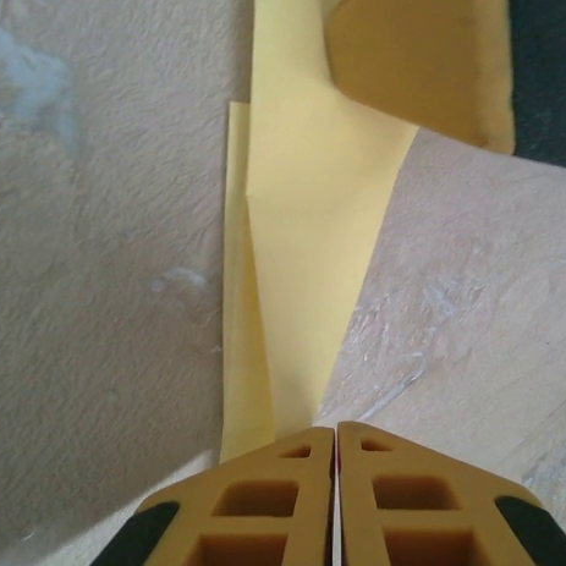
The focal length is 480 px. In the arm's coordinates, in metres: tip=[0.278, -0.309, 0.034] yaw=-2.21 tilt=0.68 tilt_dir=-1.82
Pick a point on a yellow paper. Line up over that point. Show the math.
Yellow paper: pixel (327, 155)
Going straight down, the gripper lands at: (290, 411)
Offset right in the picture ≈ 0.010 m
Offset up in the picture ≈ 0.056 m
Picture right, in the arm's axes = (cos(yaw), sin(yaw)) = (cos(-2.21), sin(-2.21)) = (-0.597, -0.803)
Picture up, in the arm's axes = (-sin(yaw), cos(yaw)) = (0.803, -0.597)
Move = offset right × picture right + offset up × picture up = 0.010 × (-0.597, -0.803) + 0.056 × (0.803, -0.597) = (0.039, -0.041) m
Goal = tip + move = (0.278, -0.309) + (0.039, -0.041) = (0.317, -0.350) m
Distance to move = √(0.039² + (-0.041)²) = 0.057 m
Already lined up (within 0.02 m)? 0.057 ≥ 0.02, so no
